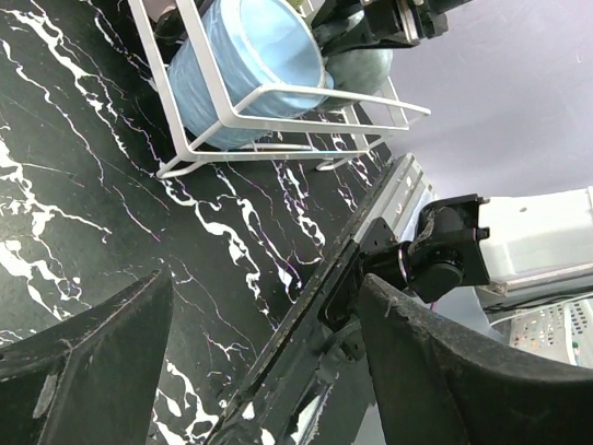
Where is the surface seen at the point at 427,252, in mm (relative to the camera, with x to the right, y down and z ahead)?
(124, 28, 415)

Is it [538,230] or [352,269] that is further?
[352,269]

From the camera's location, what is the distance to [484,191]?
701 mm

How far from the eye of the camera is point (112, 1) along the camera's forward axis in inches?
14.73

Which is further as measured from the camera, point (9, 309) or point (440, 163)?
point (440, 163)

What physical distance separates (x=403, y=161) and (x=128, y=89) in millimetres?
462

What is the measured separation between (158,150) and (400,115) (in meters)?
0.264

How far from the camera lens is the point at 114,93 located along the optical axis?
1.129 feet

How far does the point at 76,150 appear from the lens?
0.994ft

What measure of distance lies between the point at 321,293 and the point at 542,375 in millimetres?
386

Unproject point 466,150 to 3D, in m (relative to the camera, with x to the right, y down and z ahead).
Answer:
(0.261, -0.111, 0.676)

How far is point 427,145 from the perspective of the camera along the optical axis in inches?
27.49

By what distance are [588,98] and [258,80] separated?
19.73 inches

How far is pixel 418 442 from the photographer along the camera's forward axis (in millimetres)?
90

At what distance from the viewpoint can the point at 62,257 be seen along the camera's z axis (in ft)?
0.890

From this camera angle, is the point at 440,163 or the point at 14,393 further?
the point at 440,163

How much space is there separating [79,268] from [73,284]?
0.039 ft

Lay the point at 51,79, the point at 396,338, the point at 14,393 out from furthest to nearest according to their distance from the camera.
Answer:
the point at 51,79 → the point at 396,338 → the point at 14,393

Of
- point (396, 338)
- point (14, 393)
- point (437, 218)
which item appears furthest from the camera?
point (437, 218)

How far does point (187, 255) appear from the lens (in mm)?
344

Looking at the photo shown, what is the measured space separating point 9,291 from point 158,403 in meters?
0.121

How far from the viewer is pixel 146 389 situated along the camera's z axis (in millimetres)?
116

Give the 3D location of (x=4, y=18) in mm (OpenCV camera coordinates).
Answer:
(-211, -148, 296)
